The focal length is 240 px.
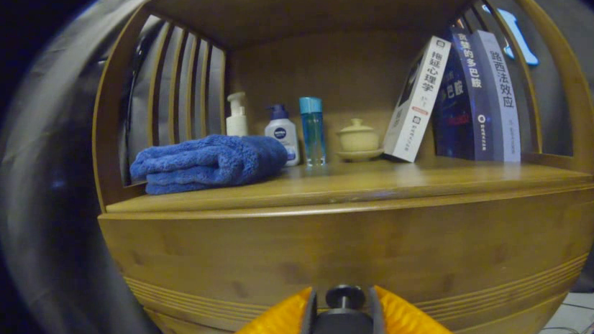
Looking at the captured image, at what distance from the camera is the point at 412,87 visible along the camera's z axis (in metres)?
0.33

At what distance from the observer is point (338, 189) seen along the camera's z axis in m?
0.15

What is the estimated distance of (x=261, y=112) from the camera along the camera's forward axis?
1.769ft

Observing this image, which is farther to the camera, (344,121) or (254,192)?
(344,121)

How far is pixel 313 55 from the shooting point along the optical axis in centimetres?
50.3

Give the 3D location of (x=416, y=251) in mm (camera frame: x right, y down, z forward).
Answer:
(74, 60, 126)

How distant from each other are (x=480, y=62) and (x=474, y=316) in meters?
0.38

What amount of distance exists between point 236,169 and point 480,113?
33.3 centimetres

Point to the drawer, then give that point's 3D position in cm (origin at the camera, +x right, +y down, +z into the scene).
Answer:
(346, 258), at (3.0, 6.6, 13.6)

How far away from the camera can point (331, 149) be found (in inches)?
19.27

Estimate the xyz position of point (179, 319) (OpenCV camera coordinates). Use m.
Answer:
(-0.143, 0.177, 0.181)

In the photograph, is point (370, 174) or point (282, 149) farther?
point (282, 149)

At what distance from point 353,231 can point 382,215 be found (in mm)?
21

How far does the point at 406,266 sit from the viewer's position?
5.03 inches

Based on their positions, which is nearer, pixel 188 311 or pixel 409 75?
pixel 188 311

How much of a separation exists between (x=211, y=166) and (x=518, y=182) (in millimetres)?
279

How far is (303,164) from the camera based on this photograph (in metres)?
0.48

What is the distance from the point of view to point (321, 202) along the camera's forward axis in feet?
0.49
